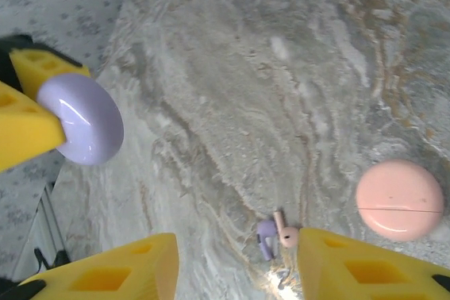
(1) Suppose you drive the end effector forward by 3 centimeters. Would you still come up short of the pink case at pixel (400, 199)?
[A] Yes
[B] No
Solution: [A]
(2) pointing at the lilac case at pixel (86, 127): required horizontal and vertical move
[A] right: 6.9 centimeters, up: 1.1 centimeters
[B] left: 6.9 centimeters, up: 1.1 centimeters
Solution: [B]
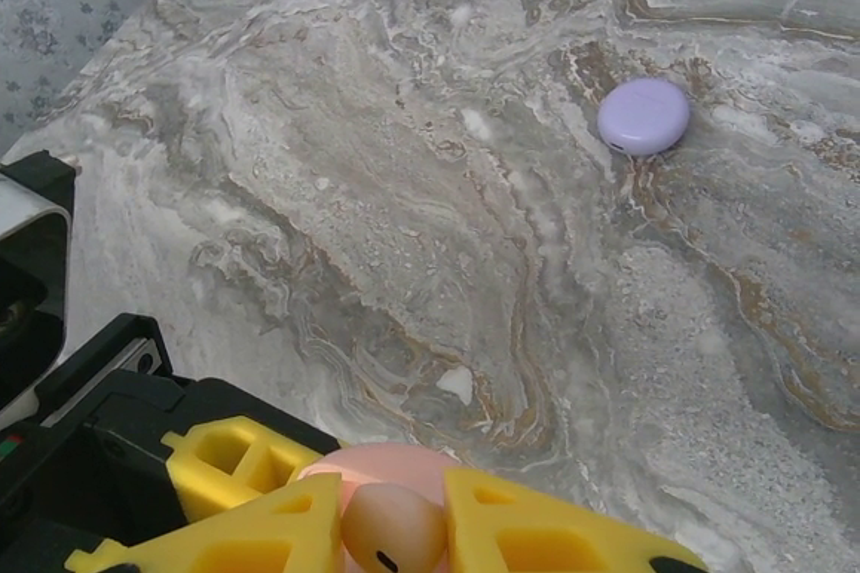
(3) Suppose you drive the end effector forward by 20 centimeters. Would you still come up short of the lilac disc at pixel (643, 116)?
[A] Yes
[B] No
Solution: [A]
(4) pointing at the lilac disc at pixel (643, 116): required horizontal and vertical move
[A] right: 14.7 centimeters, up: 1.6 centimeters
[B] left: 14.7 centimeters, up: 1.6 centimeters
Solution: [A]
